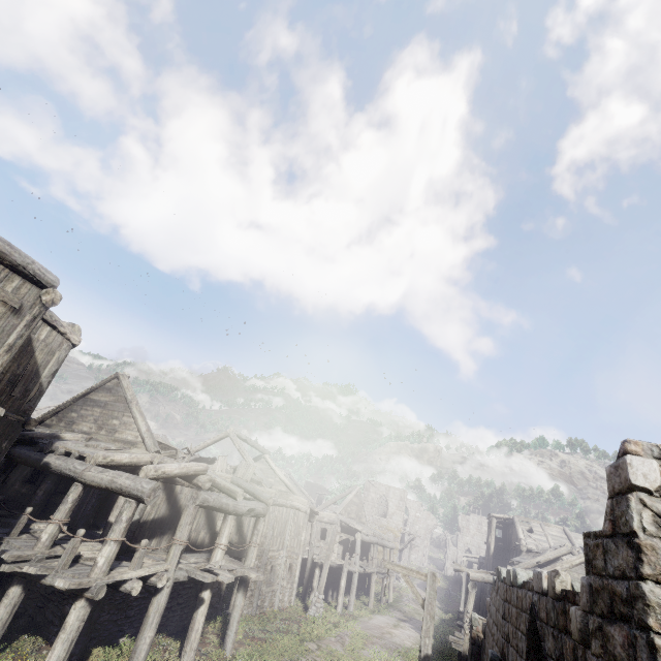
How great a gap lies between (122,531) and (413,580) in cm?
5337

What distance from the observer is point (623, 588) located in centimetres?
312

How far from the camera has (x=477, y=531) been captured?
61688 millimetres

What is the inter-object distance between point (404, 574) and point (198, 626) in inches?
285

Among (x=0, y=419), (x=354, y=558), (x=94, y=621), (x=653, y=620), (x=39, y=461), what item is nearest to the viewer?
(x=653, y=620)

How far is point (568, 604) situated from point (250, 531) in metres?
15.9

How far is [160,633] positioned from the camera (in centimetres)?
1191

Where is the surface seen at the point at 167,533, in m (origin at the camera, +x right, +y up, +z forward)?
(-6.21, -7.75, 12.62)

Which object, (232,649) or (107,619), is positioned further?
(232,649)

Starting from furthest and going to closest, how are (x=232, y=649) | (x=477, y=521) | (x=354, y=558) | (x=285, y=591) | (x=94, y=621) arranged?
(x=477, y=521) → (x=354, y=558) → (x=285, y=591) → (x=232, y=649) → (x=94, y=621)

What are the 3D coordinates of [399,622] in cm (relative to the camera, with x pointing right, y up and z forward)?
(526, -2233, 2530)

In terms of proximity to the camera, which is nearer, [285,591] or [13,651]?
[13,651]

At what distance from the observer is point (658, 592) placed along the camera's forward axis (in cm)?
280

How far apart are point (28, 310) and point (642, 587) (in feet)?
35.5

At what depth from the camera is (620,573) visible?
126 inches

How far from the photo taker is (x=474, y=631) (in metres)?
13.0

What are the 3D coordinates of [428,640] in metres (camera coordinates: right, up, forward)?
(2.50, -7.95, 8.46)

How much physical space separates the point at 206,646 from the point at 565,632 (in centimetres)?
1323

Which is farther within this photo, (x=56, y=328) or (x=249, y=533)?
(x=249, y=533)

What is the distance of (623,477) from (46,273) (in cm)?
1086

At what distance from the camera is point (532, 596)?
6.72 m

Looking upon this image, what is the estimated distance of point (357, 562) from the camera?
26.3m

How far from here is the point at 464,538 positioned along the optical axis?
6162cm
